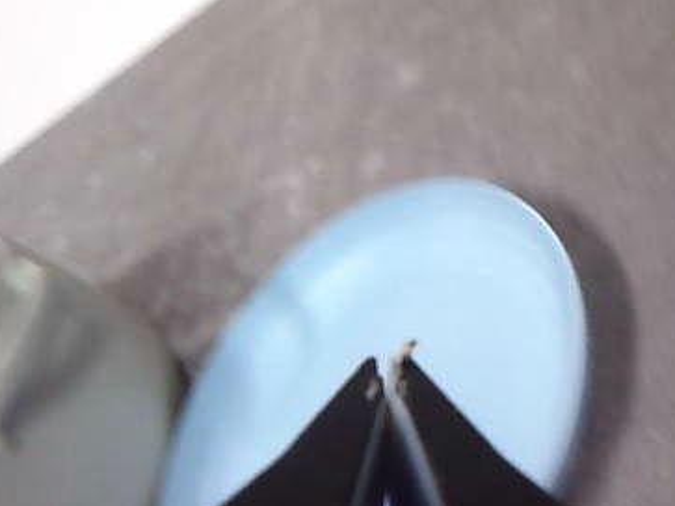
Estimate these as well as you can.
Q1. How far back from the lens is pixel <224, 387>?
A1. 394 millimeters

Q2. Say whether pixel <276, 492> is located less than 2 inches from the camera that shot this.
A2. nope

